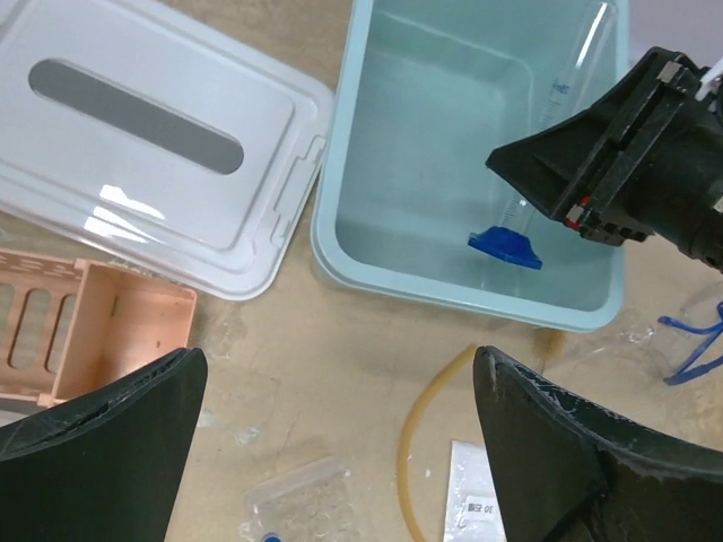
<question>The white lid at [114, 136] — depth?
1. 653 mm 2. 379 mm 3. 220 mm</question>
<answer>2. 379 mm</answer>
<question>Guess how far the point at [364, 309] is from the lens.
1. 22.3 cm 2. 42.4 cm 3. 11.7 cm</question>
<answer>2. 42.4 cm</answer>
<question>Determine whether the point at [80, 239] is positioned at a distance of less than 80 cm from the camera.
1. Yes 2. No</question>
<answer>1. Yes</answer>
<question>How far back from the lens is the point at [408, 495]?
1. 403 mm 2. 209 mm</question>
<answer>1. 403 mm</answer>
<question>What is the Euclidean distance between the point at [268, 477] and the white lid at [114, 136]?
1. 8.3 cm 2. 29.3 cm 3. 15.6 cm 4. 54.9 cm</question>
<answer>2. 29.3 cm</answer>
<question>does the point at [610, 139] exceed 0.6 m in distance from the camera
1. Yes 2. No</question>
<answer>2. No</answer>
